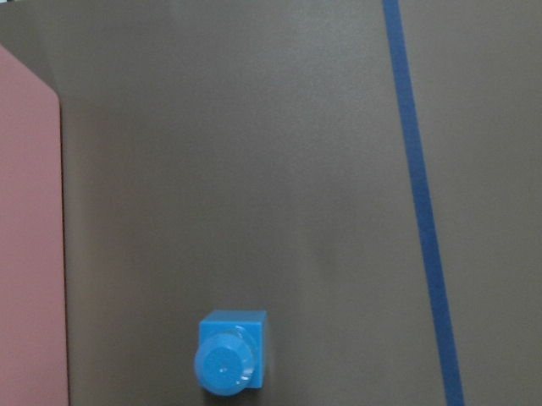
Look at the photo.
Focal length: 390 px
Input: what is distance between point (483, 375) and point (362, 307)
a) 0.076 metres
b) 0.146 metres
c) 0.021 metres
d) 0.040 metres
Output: a)
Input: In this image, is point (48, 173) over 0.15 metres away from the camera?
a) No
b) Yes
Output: b)
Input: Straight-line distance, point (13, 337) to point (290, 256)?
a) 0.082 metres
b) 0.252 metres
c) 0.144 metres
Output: c)
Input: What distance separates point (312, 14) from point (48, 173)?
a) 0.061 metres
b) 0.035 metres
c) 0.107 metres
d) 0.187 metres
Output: d)
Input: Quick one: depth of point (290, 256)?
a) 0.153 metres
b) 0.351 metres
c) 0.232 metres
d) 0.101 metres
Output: c)
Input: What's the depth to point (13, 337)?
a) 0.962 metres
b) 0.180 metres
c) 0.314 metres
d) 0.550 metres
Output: b)
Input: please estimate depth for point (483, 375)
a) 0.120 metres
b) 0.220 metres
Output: b)
